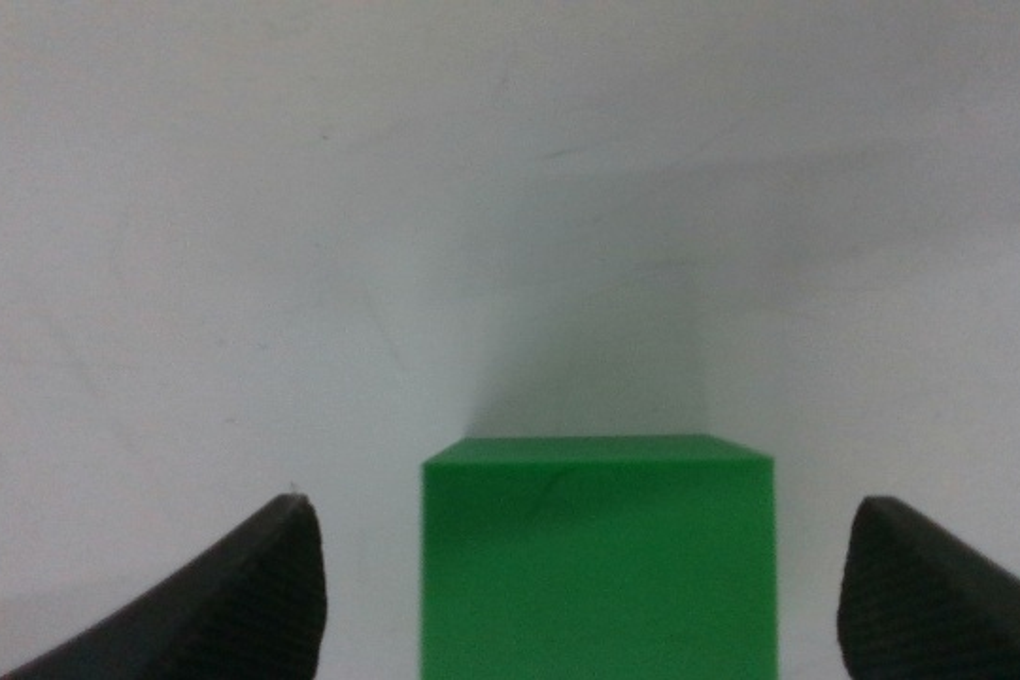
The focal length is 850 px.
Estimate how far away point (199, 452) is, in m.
0.162
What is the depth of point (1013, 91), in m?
0.171
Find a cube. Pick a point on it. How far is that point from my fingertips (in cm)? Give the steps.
Where the fingertips would meet: pixel (574, 574), depth ≈ 11.9 cm
Cube: pixel (594, 556), depth ≈ 11.5 cm
Forward = object depth - fingertip depth = 11.5 - 11.9 = -0.4 cm
Right of the fingertips ≈ 0.2 cm
Down from the fingertips ≈ -0.4 cm
Distance = sqrt(forward^2 + right^2 + down^2) = sqrt((-0.4)^2 + 0.2^2 + (-0.4)^2) = 0.6 cm
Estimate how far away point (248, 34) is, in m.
0.169
